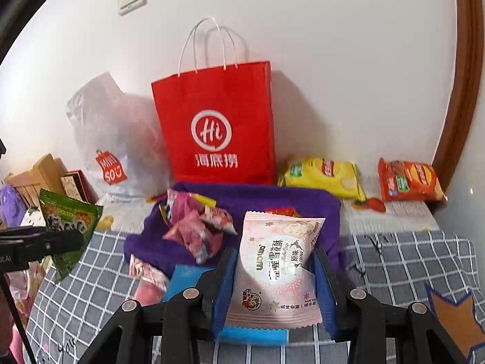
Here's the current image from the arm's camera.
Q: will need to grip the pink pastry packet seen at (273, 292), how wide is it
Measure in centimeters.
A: My estimate is 4.1 cm.
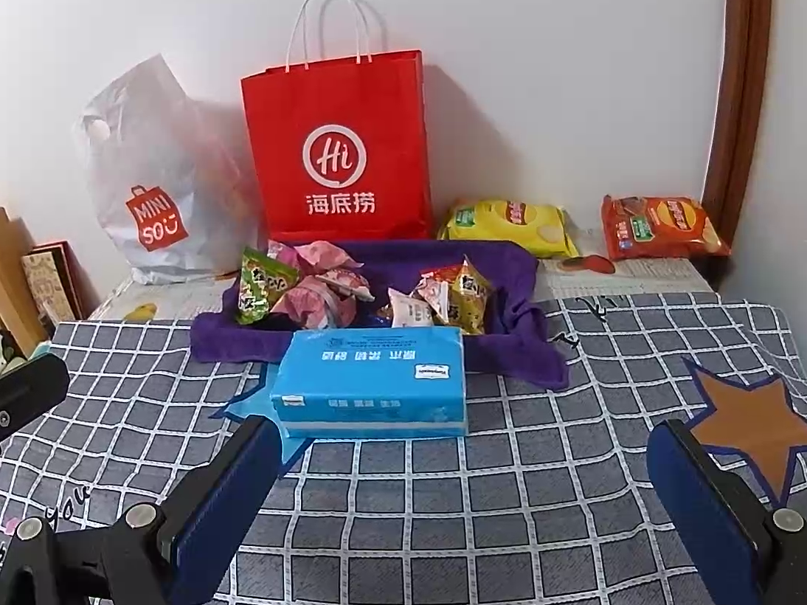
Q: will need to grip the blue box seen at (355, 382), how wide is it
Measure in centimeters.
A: My estimate is 9.3 cm.
